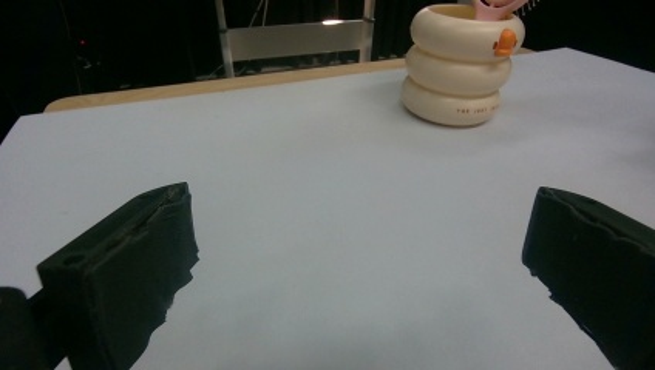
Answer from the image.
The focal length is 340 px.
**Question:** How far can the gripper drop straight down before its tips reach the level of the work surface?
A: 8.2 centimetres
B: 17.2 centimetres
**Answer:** A

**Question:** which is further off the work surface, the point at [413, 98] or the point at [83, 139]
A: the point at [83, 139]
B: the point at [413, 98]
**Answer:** B

